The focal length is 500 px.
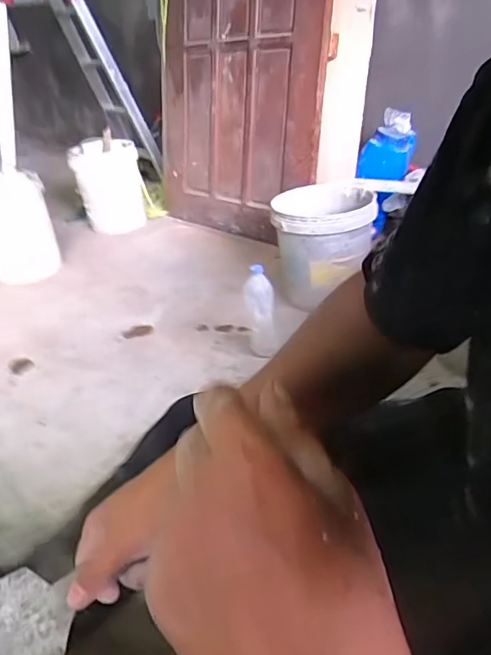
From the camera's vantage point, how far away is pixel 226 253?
77.50 inches

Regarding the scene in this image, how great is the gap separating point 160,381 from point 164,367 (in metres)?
0.063

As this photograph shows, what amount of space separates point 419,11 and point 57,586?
1.806m

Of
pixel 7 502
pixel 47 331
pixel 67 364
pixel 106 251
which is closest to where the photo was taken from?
pixel 7 502

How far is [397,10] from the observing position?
5.196ft

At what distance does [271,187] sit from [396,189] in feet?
1.906

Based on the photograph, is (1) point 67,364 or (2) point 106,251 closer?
(1) point 67,364

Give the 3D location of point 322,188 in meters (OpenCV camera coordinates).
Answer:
(0.229, -0.416, 1.501)

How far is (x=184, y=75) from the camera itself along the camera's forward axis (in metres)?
2.010

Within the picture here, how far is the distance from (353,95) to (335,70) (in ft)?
0.324

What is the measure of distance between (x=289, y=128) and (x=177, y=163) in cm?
66.6

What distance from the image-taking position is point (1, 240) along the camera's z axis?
1899 mm

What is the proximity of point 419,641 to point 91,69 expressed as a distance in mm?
2682

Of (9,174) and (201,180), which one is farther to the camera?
(201,180)

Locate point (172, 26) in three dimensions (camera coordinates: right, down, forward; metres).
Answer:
(-0.294, -1.213, 2.026)

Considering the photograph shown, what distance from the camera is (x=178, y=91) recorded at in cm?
213.2

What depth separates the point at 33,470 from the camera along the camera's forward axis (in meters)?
1.082

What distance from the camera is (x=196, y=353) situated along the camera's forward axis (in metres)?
1.405

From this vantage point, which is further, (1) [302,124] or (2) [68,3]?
(2) [68,3]

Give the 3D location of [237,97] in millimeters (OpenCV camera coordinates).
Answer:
(-30, -825, 1804)

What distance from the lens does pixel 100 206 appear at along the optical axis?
2299mm

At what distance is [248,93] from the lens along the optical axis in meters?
1.795

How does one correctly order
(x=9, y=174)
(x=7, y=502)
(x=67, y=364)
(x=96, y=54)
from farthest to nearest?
(x=96, y=54), (x=9, y=174), (x=67, y=364), (x=7, y=502)
